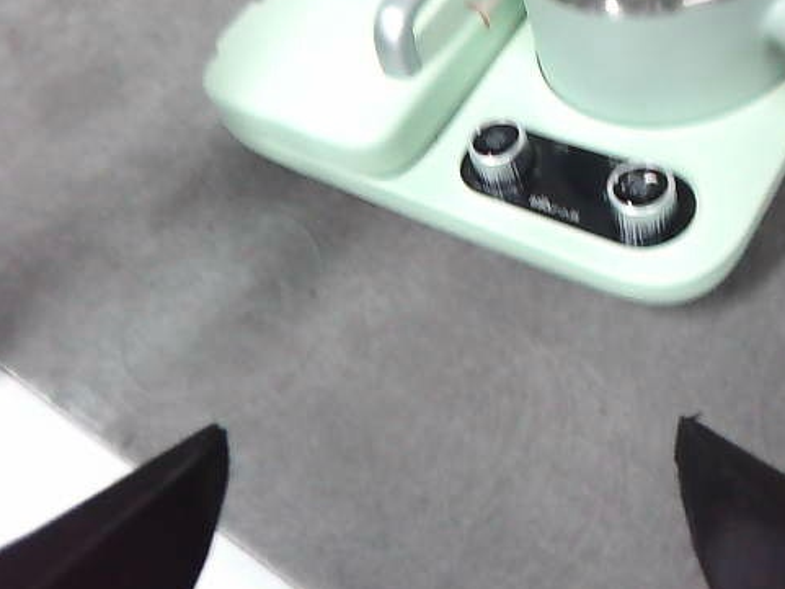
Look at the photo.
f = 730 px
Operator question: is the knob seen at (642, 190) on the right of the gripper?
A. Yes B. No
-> A
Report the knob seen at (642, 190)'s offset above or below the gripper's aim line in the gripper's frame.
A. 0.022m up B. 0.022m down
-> B
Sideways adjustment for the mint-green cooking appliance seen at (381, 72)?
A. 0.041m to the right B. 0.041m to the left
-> B
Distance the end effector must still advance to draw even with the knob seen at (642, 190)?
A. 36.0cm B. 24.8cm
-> B
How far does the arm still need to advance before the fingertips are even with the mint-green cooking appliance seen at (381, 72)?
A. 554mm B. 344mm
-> B
